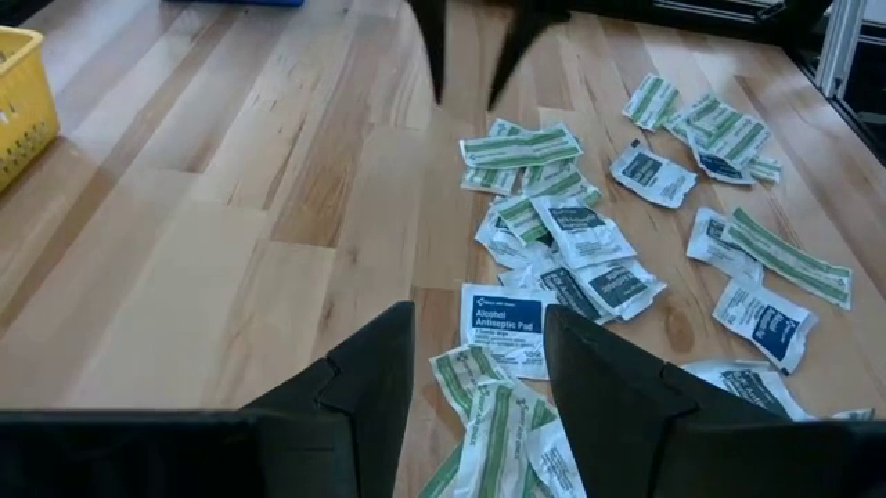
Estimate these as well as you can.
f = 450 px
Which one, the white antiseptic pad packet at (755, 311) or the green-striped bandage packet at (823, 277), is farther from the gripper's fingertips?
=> green-striped bandage packet
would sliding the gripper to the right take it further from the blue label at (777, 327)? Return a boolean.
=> False
